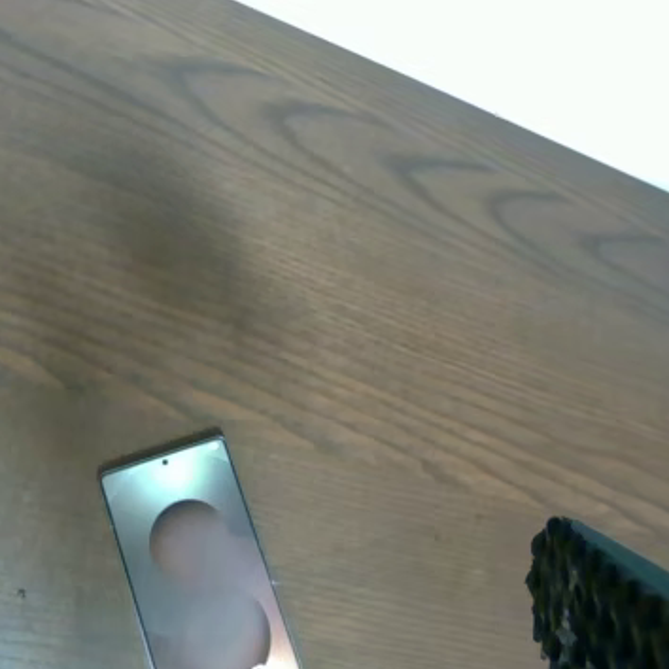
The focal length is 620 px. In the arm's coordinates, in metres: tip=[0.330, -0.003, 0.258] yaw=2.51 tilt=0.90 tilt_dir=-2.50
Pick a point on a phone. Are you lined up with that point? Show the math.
Phone: at (212, 626)
Going straight down, the gripper lands at: (81, 574)
Gap right in the picture ≈ 0.072 m
Gap up in the picture ≈ -0.026 m
Picture right, in the arm's axes = (cos(yaw), sin(yaw)) = (cos(2.51), sin(2.51)) = (-0.807, 0.590)
Picture up, in the arm's axes = (-sin(yaw), cos(yaw)) = (-0.590, -0.807)
Move = gap right × picture right + gap up × picture up = 0.072 × (-0.807, 0.590) + (-0.026) × (-0.590, -0.807) = (-0.043, 0.063) m
Goal = tip + move = (0.330, -0.003) + (-0.043, 0.063) = (0.287, 0.060) m
Length of the move = √((-0.043)² + 0.063²) = 0.076 m
Lined up (within 0.02 m)? 0.076 ≥ 0.02, so no
